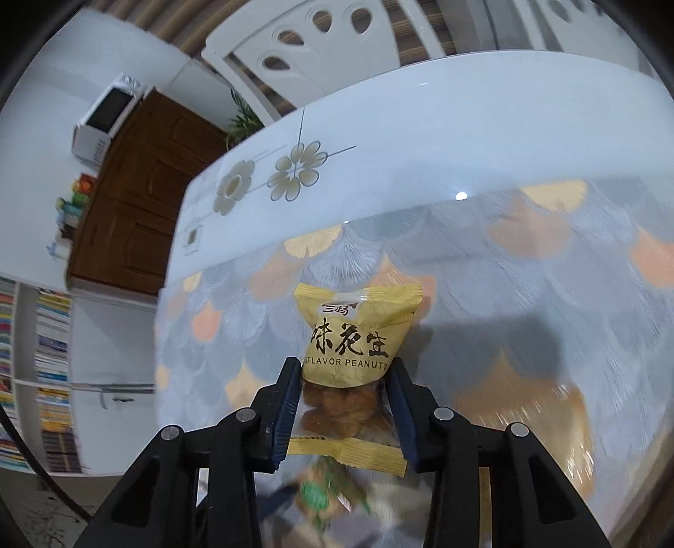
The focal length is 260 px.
- far object the surface at x=131, y=176 vs the surface at x=348, y=382: the surface at x=131, y=176
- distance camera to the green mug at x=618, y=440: no green mug in this image
- distance camera to the tablecloth at x=527, y=332: 4.3 inches
- depth to the surface at x=283, y=272: 8.1 inches
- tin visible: 0
